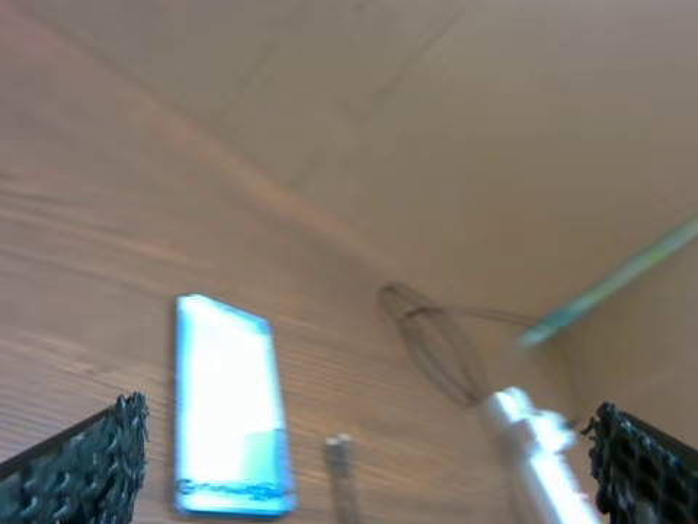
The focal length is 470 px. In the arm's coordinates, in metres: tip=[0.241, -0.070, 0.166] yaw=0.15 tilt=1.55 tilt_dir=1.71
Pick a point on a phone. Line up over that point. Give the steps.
Phone: pixel (230, 408)
Spot straight below the gripper: below the image
Error right in the image ~ 0.043 m
Error up in the image ~ 0.162 m
Image right, in the arm's axes = (cos(yaw), sin(yaw)) = (cos(0.15), sin(0.15)) = (0.989, 0.149)
Image up, in the arm's axes = (-sin(yaw), cos(yaw)) = (-0.149, 0.989)
Move = error right * image right + error up * image up = 0.043 * (0.989, 0.149) + 0.162 * (-0.149, 0.989) = (0.018, 0.167) m
Target = tip + move = (0.241, -0.070) + (0.018, 0.167) = (0.259, 0.097) m
Distance to move = sqrt(0.018**2 + 0.167**2) = 0.168 m
Lined up before moving (within 0.02 m)? 0.168 >= 0.02, so no
